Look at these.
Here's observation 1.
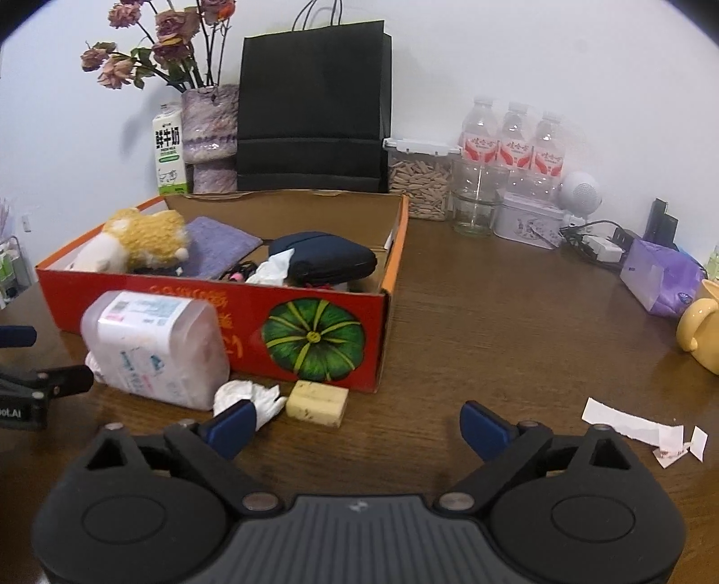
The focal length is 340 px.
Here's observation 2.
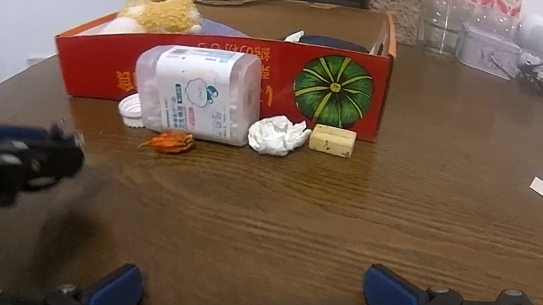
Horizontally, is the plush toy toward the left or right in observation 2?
Left
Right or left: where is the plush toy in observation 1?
Left
